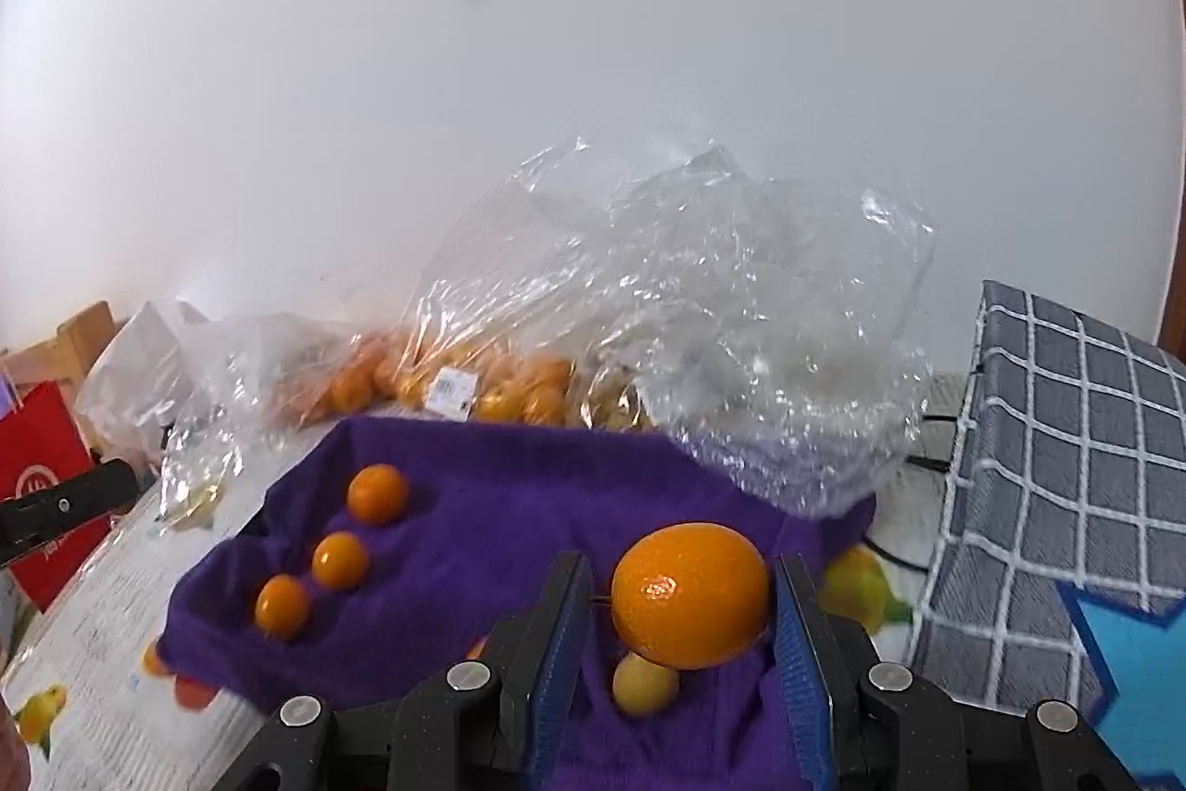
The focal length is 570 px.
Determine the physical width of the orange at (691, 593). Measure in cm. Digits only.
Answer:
3.0
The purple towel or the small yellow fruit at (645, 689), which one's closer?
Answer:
purple towel
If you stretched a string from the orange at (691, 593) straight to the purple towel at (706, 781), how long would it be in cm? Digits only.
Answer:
11.2
